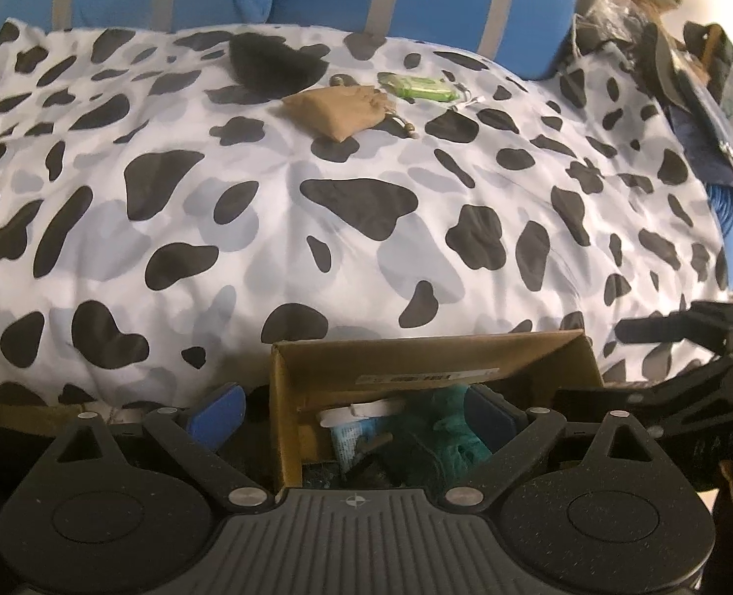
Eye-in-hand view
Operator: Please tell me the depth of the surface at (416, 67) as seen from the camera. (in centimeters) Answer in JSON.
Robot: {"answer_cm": 52.3}
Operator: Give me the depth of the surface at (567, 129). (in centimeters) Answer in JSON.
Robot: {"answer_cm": 52.4}
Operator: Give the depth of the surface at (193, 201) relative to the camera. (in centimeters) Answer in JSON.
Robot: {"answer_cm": 27.5}
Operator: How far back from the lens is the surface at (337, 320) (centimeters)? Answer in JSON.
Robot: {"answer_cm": 27.9}
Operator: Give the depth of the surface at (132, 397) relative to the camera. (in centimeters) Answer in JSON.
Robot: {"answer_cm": 27.1}
